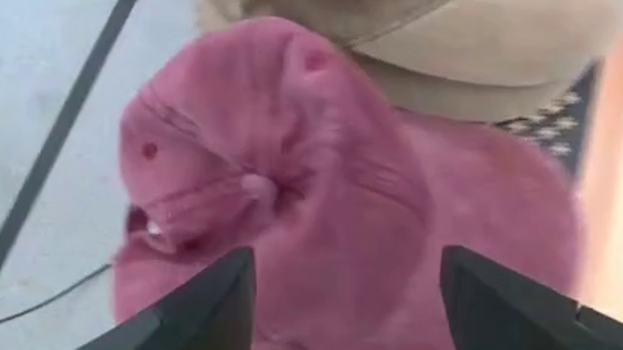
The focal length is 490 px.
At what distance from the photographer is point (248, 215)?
0.177 metres

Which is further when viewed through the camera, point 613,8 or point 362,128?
point 613,8

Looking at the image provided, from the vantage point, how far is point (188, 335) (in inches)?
2.56

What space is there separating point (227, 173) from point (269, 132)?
0.022m

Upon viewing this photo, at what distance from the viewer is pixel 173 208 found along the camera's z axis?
178mm

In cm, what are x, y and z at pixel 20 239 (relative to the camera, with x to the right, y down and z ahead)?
(-86.3, 19.1, 142.0)

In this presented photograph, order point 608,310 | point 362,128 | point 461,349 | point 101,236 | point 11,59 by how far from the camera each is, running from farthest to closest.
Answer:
point 11,59, point 101,236, point 608,310, point 362,128, point 461,349

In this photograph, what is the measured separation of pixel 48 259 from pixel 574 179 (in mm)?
1455

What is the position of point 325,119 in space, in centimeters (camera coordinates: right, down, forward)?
(0.5, -1.9, 16.6)

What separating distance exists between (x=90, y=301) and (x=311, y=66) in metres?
1.348

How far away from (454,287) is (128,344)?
6.4 cm

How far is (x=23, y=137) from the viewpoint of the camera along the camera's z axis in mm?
1554

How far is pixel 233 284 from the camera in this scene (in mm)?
84

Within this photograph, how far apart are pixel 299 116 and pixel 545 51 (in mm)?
147

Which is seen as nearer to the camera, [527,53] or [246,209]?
[246,209]

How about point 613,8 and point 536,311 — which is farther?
point 613,8

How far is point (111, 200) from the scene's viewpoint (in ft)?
4.637

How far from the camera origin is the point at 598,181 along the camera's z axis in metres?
0.387

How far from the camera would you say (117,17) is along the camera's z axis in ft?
5.482

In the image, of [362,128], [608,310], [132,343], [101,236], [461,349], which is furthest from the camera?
[101,236]

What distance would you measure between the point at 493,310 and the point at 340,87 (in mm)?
102

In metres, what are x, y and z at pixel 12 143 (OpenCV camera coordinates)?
(-0.965, -0.101, 1.555)

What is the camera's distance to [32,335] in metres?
1.309
